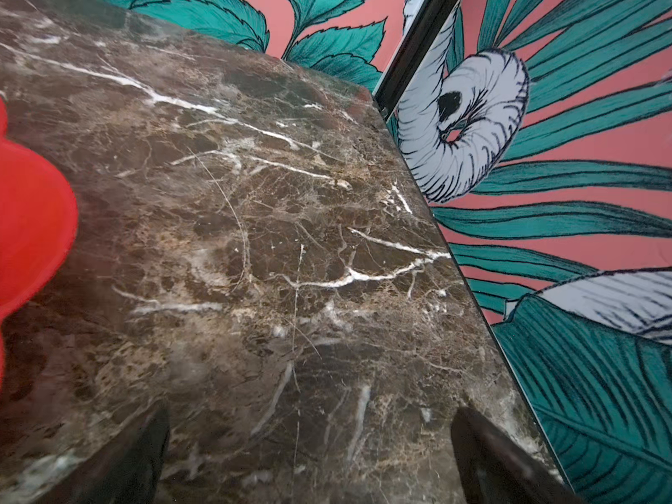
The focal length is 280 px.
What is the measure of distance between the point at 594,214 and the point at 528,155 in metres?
0.085

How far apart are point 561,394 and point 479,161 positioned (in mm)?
248

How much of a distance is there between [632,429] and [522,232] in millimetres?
173

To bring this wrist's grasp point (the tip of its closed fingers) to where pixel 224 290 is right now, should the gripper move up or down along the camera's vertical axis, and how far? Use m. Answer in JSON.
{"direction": "up", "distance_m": 0.029}

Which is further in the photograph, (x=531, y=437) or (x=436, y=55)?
(x=436, y=55)

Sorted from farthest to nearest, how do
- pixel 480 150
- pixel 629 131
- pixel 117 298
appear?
pixel 480 150
pixel 629 131
pixel 117 298

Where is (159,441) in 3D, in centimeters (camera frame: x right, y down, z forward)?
(-5.6, 5.6, 8.4)

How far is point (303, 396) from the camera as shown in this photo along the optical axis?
0.537 ft

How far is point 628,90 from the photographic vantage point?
262 mm

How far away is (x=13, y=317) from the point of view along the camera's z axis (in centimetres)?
12.2

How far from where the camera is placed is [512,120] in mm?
339

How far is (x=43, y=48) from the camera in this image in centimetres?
21.8

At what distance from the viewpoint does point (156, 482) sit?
8.1 centimetres

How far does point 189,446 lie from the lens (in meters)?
0.128

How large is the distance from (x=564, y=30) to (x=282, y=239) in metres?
0.334

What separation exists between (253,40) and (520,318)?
0.458 m

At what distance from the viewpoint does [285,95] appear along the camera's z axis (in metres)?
0.337

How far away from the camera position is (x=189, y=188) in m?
0.206

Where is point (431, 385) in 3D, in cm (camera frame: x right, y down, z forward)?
(6.7, 8.9, 20.7)

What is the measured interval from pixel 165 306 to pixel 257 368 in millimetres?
64

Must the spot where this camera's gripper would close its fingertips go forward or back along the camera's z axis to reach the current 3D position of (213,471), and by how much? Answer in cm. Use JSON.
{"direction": "forward", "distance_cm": 3.4}

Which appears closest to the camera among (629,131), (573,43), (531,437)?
(531,437)

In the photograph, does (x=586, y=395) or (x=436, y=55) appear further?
(x=436, y=55)

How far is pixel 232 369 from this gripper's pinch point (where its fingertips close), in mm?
78

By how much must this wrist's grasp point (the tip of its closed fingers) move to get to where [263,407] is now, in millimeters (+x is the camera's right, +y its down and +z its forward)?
(-29, 28, 58)

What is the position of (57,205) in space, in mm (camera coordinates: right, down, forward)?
(-120, -19, 111)

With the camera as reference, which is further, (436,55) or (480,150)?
(436,55)
